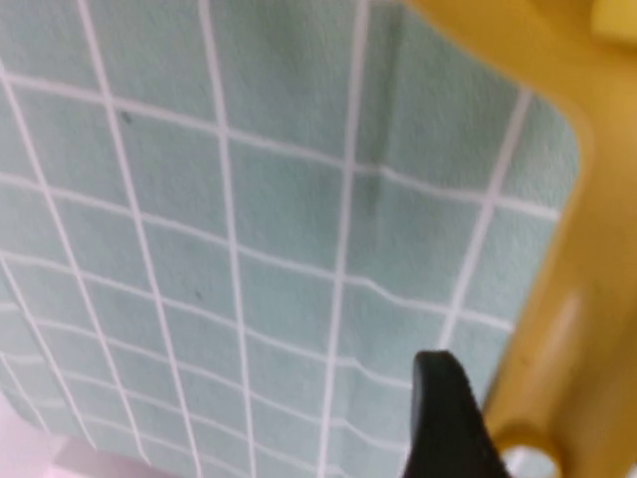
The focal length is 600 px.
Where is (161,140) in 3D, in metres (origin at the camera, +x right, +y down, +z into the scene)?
(-0.053, -0.037, 0.207)

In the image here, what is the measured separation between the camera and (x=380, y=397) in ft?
0.822

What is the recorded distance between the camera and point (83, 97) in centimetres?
20.8

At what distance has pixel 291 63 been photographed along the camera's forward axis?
170 millimetres

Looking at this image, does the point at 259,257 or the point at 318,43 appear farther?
the point at 259,257

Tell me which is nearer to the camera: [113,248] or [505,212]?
[505,212]

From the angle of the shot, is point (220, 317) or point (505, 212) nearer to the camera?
point (505, 212)

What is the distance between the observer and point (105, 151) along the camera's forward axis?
221mm

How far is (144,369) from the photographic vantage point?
0.318m

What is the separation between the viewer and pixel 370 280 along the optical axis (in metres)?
0.210

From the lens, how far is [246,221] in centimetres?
21.6

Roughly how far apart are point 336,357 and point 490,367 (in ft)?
0.202

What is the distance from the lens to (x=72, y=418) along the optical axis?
39.9 cm

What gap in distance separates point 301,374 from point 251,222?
8.2cm

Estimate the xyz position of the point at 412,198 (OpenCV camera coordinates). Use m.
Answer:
(0.029, -0.015, 0.182)

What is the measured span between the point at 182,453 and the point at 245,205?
21.7cm

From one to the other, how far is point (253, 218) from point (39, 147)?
92mm

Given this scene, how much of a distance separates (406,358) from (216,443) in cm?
16.1

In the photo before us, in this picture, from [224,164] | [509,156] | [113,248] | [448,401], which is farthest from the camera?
[113,248]

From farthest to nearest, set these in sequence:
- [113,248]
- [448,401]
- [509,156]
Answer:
[113,248] > [509,156] > [448,401]

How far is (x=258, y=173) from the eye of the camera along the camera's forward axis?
0.199 m

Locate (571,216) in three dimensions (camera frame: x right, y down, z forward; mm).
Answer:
(69, -8, 163)

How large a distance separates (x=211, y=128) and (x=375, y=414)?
0.141m
